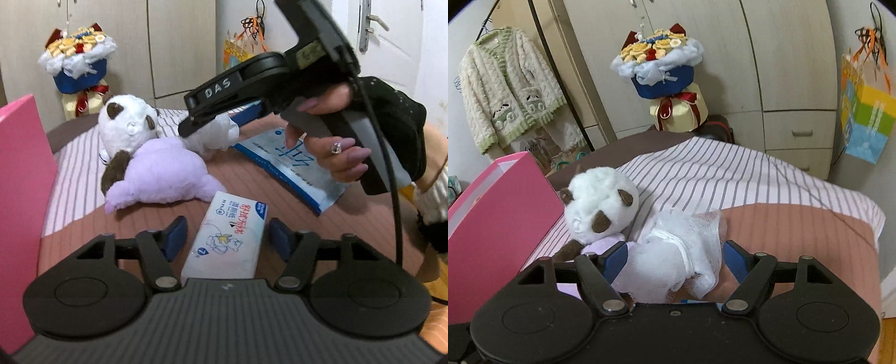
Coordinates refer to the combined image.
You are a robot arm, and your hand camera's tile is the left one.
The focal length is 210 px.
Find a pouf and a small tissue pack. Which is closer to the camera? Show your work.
Pouf: at (216, 134), depth ~ 22.2 cm
Small tissue pack: at (228, 241), depth ~ 13.3 cm
Compare the depths: 13.3 < 22.2
Answer: small tissue pack
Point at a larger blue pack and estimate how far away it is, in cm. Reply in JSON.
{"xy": [294, 171], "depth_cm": 20.1}
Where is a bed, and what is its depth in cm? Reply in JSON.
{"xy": [157, 221], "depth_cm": 16.9}
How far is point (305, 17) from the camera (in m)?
0.108
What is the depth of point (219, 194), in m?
0.165
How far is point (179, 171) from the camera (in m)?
0.175
